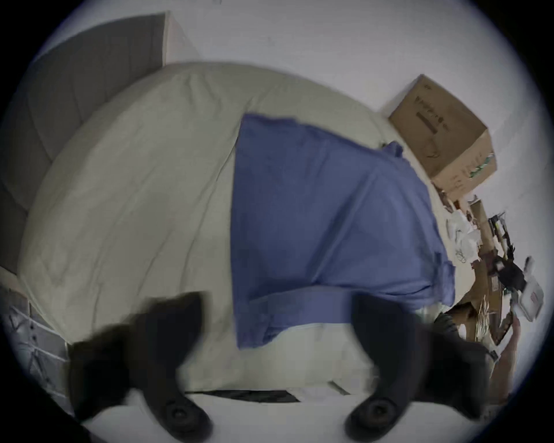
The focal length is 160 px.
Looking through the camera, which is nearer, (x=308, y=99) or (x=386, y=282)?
(x=386, y=282)

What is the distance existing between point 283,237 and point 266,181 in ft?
0.301

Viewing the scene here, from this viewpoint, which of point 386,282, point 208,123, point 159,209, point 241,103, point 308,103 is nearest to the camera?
point 159,209

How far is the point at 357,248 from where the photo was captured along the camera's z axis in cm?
24.1

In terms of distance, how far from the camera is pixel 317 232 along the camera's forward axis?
234 millimetres

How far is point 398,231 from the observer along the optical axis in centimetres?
29.0

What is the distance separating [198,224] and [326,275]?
181 millimetres

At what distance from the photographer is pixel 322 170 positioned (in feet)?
0.960

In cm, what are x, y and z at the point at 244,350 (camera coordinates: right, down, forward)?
(-3.6, 14.1, 14.2)

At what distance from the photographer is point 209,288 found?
6.38 inches

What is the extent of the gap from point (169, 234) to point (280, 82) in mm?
709

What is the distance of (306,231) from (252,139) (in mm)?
199

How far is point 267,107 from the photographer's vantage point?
368mm

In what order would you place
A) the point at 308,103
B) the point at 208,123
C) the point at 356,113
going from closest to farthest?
the point at 208,123 → the point at 308,103 → the point at 356,113

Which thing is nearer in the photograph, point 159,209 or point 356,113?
point 159,209

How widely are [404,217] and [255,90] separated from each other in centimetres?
56.3

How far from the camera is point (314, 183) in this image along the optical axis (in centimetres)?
27.4

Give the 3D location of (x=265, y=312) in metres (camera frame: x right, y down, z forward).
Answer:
(-0.013, 0.101, 0.165)

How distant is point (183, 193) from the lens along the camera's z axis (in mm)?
201

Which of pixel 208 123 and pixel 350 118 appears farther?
pixel 350 118

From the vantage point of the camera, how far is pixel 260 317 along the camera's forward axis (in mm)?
162

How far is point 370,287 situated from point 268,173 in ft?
0.807

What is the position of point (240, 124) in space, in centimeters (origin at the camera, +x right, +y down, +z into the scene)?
(-7.7, -20.7, 30.1)
